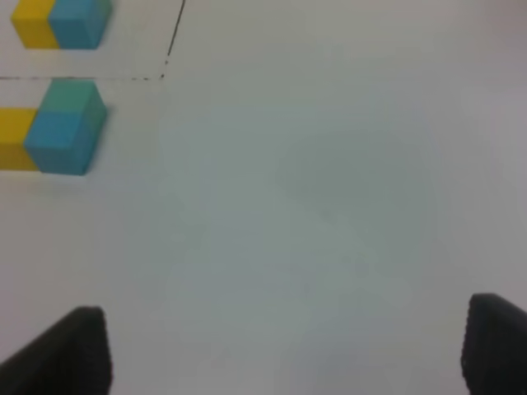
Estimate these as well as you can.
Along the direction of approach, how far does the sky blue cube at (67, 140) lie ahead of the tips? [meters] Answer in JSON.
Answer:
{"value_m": 0.31}
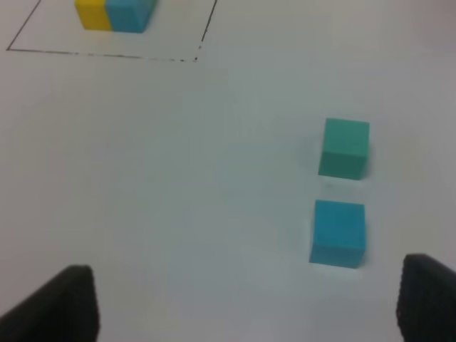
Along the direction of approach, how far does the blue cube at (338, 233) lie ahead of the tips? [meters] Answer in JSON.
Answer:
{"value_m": 0.19}
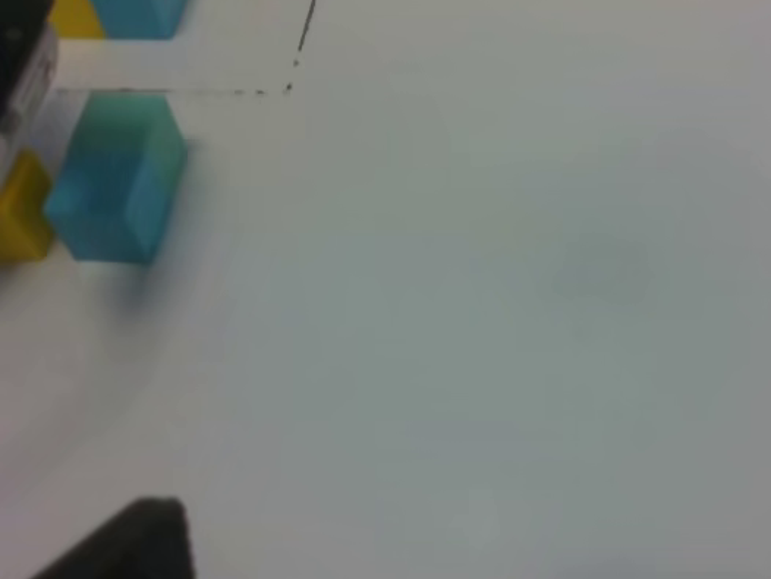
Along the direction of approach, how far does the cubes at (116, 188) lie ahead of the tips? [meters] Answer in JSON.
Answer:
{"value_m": 0.32}
